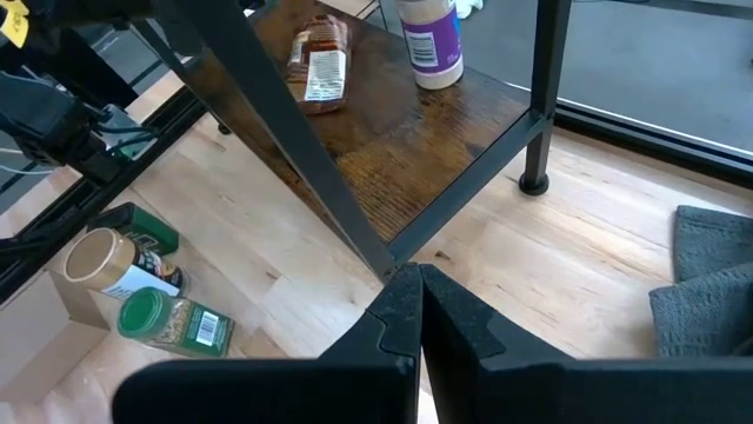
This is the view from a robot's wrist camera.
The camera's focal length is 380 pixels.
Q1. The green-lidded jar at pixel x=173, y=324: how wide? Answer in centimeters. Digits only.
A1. 4.8

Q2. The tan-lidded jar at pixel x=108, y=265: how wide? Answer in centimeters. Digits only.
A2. 5.3

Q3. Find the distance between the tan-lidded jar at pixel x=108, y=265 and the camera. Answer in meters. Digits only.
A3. 0.362

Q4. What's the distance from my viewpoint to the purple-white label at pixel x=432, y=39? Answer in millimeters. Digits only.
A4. 318

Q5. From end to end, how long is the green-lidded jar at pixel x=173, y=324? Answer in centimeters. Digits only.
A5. 11.0

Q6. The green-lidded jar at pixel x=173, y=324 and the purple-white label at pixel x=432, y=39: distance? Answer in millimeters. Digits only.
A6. 338

